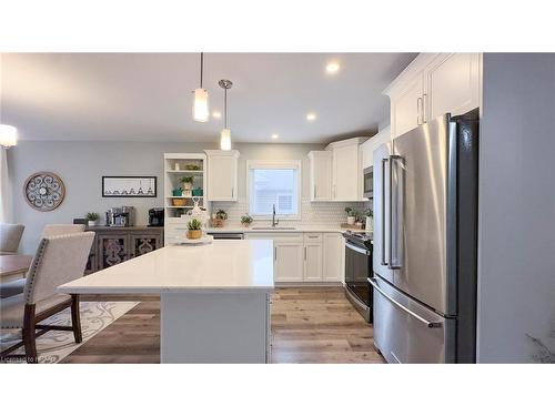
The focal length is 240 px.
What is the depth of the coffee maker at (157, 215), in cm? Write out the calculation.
Edges: (156, 207), (156, 226)
Physical span ≈ 33.9 cm
Span in pixels = 226 − 207 = 19 px
Distance = focal length × physical span ÷ span in pixels = 240 × 33.9 ÷ 19 = 428.2 cm
